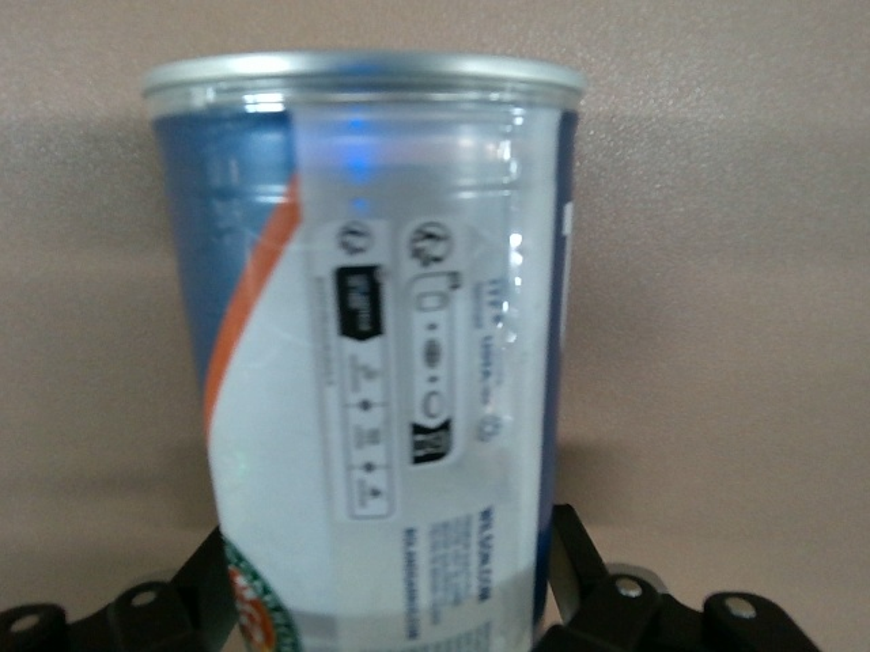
How big a vertical shift, in the tool frame, aims the gripper at the can?
Answer:
up 8.7 centimeters
